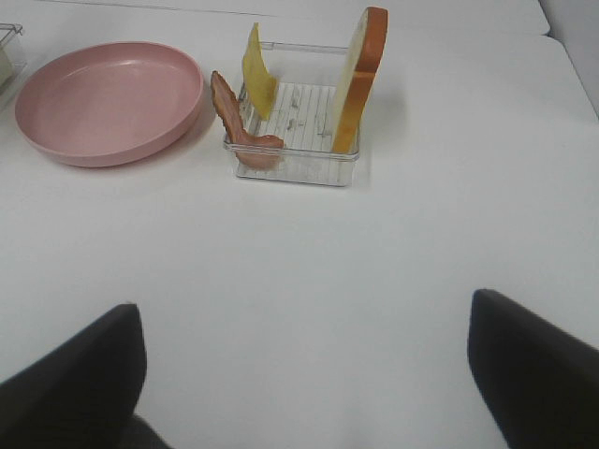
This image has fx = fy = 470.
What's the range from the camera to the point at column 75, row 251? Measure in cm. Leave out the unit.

42.4

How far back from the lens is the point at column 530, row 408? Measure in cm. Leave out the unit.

9.4

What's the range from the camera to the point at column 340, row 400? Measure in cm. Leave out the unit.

34.0

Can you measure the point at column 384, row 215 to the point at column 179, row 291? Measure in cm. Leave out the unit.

20.3

